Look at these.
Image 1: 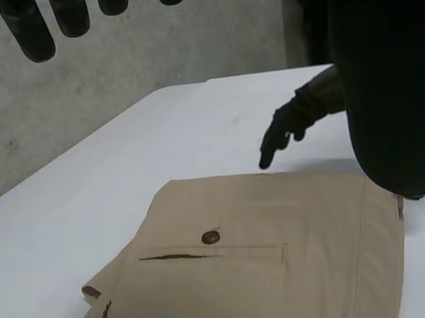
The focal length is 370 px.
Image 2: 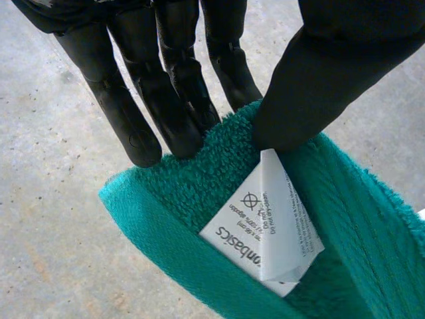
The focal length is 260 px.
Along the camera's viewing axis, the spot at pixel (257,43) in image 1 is 147.1cm out.
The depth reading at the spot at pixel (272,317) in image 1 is 27.3cm.
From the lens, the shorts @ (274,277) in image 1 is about 30.1cm away.
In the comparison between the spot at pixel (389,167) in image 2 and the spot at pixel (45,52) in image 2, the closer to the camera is the spot at pixel (45,52) in image 2.
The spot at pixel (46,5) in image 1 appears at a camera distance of 73.1cm.
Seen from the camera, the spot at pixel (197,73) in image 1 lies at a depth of 116.6cm.
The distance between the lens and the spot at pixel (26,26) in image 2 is 83.6cm.
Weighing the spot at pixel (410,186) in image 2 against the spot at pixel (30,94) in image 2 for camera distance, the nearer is the spot at pixel (30,94) in image 2.
